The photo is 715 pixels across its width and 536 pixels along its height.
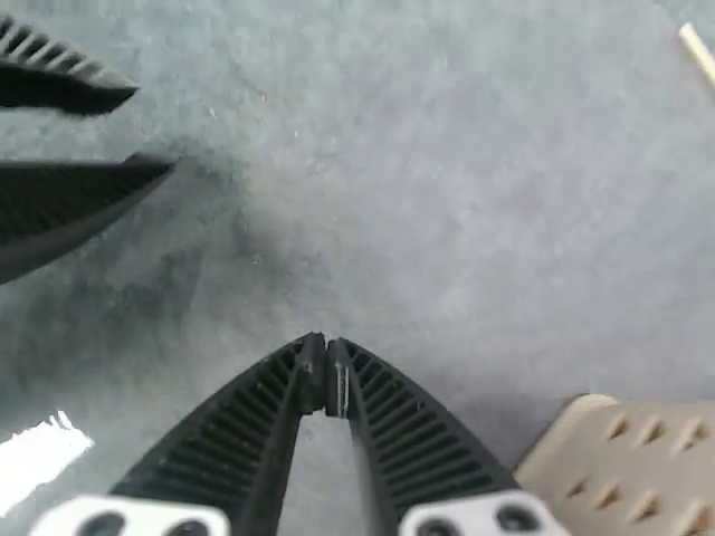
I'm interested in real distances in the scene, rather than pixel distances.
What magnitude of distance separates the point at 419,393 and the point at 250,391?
0.036 metres

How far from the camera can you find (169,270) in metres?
0.186

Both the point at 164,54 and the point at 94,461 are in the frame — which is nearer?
the point at 94,461

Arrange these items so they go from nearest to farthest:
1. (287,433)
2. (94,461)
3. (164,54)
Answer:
(287,433) < (94,461) < (164,54)

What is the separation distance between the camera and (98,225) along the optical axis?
4.85 inches

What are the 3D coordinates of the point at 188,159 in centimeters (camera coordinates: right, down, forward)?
(-7.0, -4.3, 19.8)

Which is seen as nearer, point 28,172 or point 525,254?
point 28,172

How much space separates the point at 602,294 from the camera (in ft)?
0.717

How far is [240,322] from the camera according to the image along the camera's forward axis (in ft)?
0.613

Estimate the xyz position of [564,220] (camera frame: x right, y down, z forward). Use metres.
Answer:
(0.088, -0.021, 0.225)

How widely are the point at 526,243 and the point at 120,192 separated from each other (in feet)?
0.522

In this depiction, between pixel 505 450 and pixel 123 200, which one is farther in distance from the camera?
pixel 505 450

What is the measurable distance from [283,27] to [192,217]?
0.311 ft

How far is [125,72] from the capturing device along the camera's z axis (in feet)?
0.661

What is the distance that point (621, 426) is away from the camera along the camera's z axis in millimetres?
171

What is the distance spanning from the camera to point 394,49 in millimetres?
229

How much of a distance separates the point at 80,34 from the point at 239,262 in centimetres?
11.3

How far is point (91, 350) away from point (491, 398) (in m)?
0.148

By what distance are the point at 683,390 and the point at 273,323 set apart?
17.4 centimetres

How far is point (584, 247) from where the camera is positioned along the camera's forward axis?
0.732 feet

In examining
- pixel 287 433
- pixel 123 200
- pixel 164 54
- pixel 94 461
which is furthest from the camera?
pixel 164 54

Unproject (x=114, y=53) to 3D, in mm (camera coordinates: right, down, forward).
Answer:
(-101, -86, 202)

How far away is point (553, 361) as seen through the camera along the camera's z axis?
0.207m
